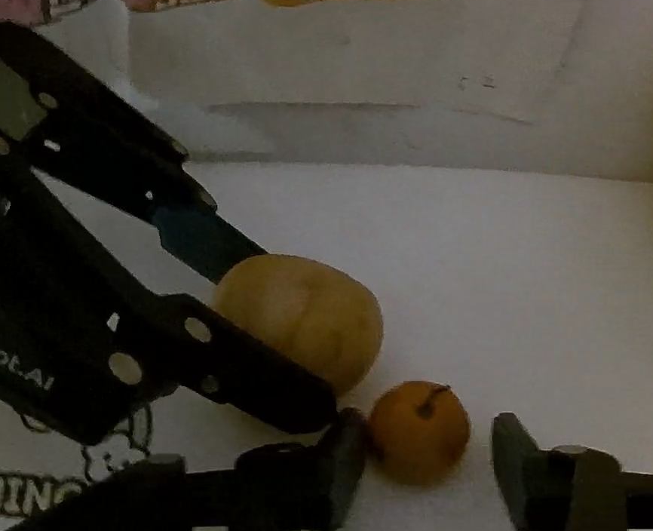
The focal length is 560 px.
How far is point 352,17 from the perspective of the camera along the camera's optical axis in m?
0.211

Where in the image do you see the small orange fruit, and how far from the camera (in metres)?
(420, 432), 0.146 metres

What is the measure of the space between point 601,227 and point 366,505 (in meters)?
0.172

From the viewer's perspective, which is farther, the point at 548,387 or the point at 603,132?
the point at 603,132

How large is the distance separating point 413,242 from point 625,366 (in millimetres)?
98

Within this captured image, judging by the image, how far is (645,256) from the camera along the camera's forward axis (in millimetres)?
228

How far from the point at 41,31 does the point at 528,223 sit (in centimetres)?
23.2

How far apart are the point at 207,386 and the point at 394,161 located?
0.176m

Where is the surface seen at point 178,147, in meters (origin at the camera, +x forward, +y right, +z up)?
(0.191, -0.053, 0.041)

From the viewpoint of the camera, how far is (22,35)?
151 mm

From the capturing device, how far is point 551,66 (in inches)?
9.08

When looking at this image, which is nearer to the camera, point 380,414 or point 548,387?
point 380,414

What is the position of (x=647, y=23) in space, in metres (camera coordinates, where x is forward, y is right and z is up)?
(0.213, 0.143, 0.116)

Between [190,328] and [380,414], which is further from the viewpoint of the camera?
[380,414]

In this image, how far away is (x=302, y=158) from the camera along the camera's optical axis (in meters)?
0.264

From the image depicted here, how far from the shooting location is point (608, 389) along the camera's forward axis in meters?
0.179

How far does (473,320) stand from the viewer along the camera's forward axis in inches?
7.92

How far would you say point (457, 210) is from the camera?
24.6cm
